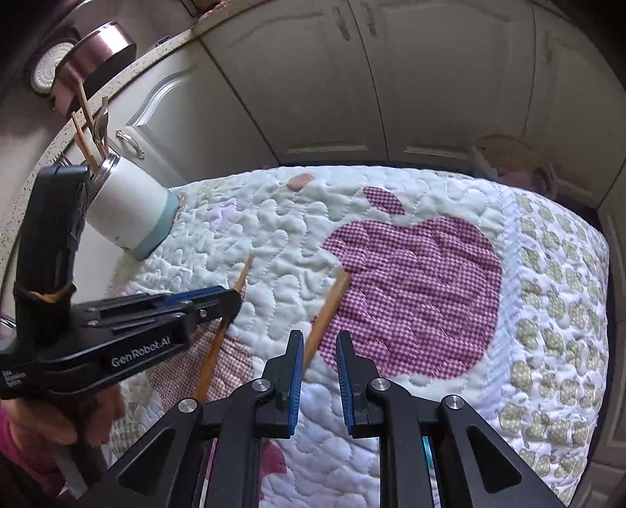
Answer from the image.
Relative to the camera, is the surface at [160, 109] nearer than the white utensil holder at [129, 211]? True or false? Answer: false
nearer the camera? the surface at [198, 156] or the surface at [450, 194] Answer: the surface at [450, 194]
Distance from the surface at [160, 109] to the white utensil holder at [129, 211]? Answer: 453 mm
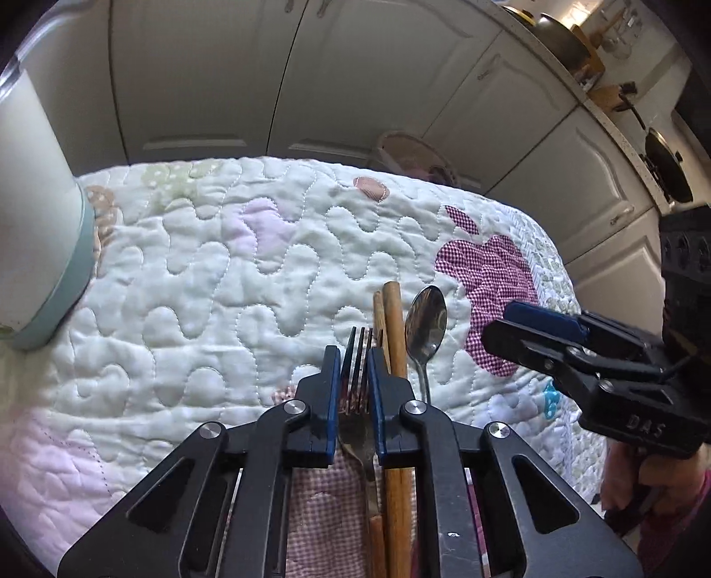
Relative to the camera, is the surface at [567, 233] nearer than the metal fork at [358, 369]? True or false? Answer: false
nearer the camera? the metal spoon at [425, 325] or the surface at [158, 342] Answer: the surface at [158, 342]
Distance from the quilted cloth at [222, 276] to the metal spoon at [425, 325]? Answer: 109 mm
